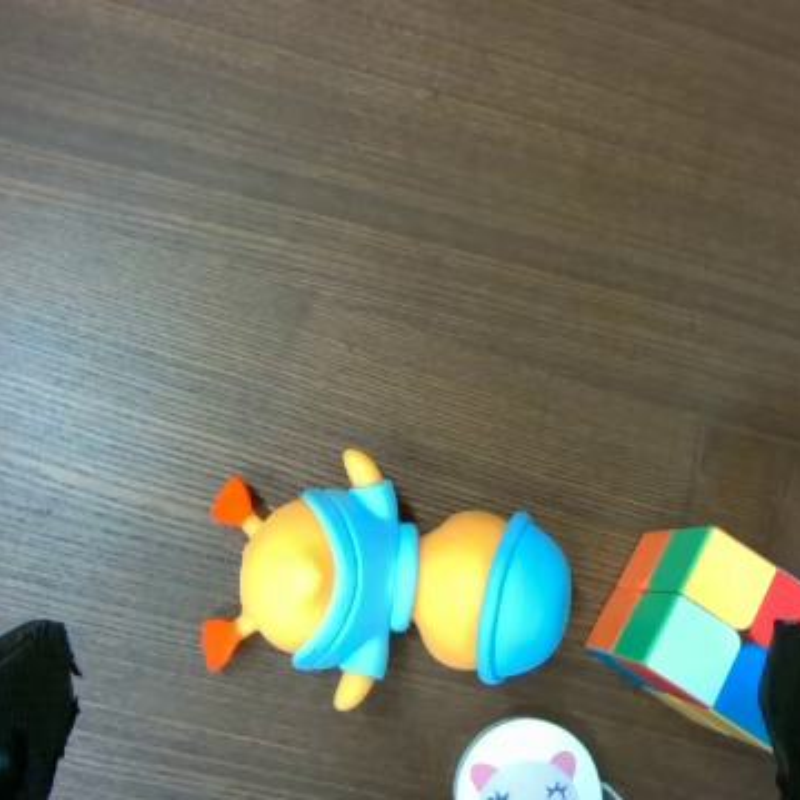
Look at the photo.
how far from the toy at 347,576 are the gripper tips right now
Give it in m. Something like 0.12m.
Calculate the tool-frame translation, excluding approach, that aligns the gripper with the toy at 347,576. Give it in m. It's 0.02m to the left and 0.07m down in the gripper's frame.
